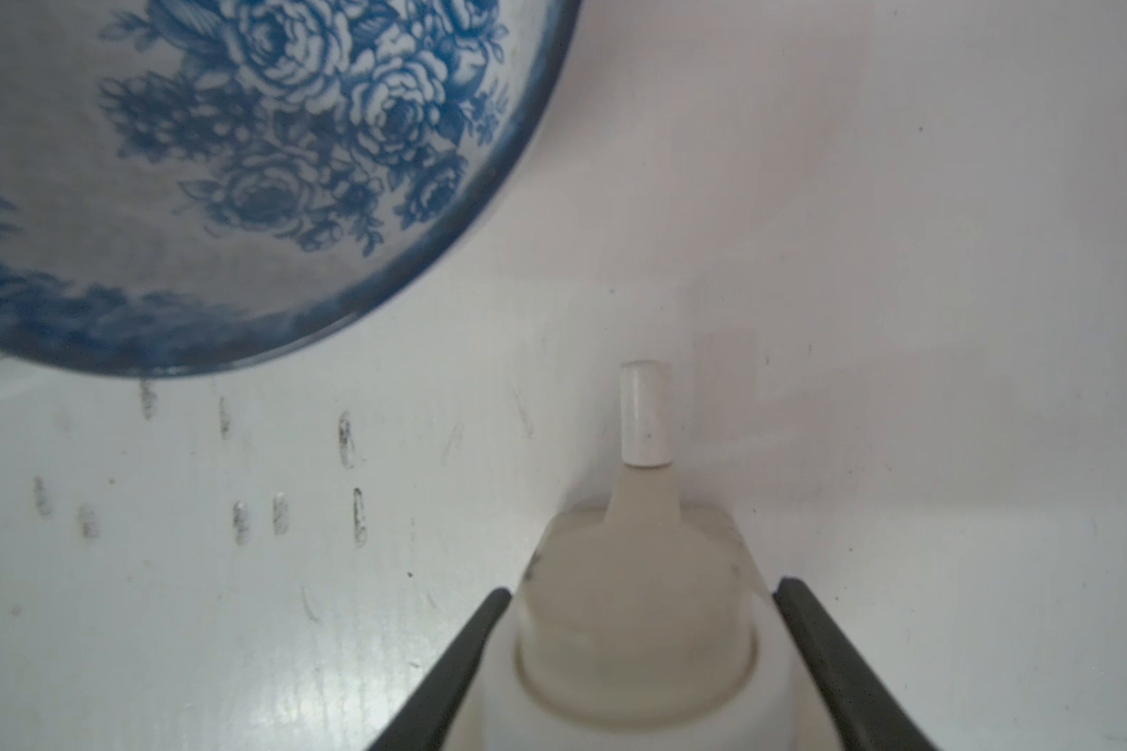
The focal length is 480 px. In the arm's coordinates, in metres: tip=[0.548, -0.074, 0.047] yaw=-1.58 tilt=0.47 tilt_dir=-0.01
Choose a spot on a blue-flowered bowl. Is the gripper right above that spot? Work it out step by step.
Blue-flowered bowl: pixel (231, 123)
Where the gripper would land: (610, 549)
Error right in the picture ≈ -0.082 m
Error up in the picture ≈ 0.091 m
Picture right, in the arm's axes = (cos(yaw), sin(yaw)) = (cos(-1.58), sin(-1.58)) = (-0.009, -1.000)
Picture up, in the arm's axes = (-sin(yaw), cos(yaw)) = (1.000, -0.009)
Move = error right * picture right + error up * picture up = -0.082 * (-0.009, -1.000) + 0.091 * (1.000, -0.009) = (0.092, 0.081) m
New position = tip + move = (0.548, -0.074) + (0.092, 0.081) = (0.640, 0.007) m
Length of the move = sqrt(0.092^2 + 0.081^2) = 0.123 m
Lined up (within 0.02 m)? 0.123 >= 0.02, so no
